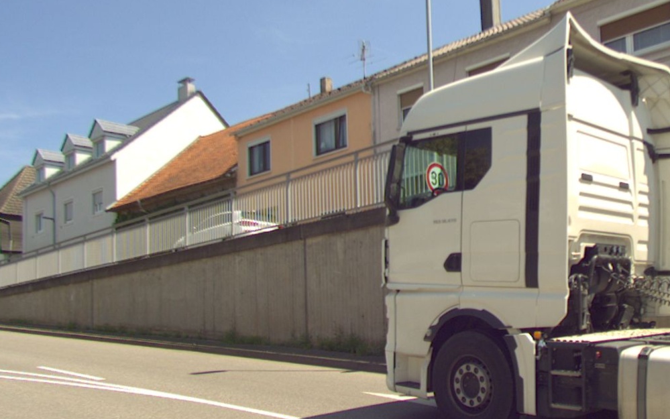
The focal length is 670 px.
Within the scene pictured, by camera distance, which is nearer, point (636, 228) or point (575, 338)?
point (636, 228)

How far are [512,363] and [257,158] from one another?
26015 millimetres

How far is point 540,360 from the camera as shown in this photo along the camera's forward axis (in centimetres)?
564

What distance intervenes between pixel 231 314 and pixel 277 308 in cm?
202

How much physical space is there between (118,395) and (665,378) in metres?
7.87

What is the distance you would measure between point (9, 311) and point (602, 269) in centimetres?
3072

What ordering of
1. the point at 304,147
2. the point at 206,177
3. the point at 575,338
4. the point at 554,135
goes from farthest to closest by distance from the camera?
the point at 206,177 → the point at 304,147 → the point at 554,135 → the point at 575,338

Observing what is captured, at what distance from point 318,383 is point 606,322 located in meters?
6.27

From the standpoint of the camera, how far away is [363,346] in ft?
43.2

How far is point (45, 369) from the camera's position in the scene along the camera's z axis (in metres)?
13.8

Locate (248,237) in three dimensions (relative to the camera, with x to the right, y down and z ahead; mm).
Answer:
(-2398, 811, 19890)

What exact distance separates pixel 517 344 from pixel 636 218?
2.09m

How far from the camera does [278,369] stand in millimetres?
12776

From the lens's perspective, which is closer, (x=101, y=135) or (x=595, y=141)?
(x=595, y=141)

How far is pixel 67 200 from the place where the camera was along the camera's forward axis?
147ft

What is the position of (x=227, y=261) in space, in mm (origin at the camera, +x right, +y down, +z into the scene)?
(-2682, 1322, 17846)

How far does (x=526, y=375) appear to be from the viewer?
574 centimetres

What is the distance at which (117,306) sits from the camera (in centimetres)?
2282

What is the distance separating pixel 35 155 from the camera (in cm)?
4873

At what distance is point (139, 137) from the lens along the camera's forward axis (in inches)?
1625

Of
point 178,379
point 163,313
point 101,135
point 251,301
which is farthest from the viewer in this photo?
point 101,135

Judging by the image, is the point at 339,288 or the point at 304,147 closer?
the point at 339,288

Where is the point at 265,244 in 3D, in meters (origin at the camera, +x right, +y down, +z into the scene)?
(-1.59, 0.82, 16.40)
